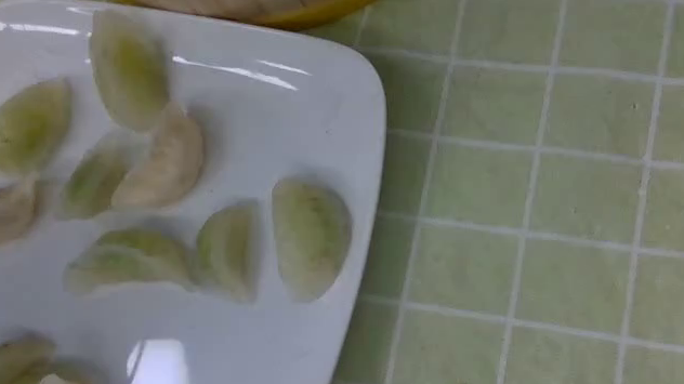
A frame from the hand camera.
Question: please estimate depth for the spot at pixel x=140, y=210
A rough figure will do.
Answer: Approximately 0.47 meters.

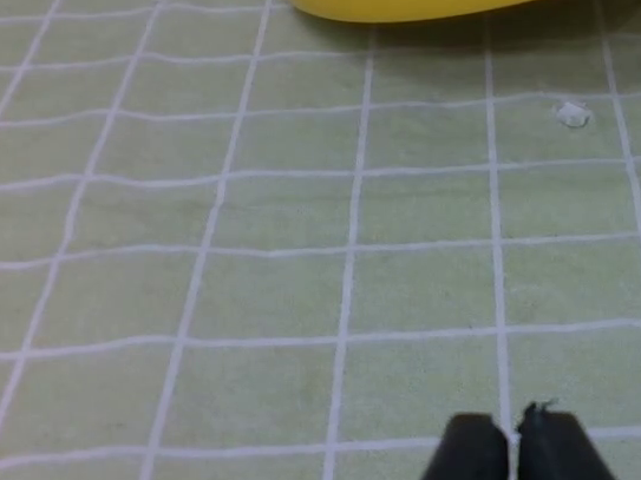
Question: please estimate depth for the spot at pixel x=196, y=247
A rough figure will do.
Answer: Approximately 0.35 meters.

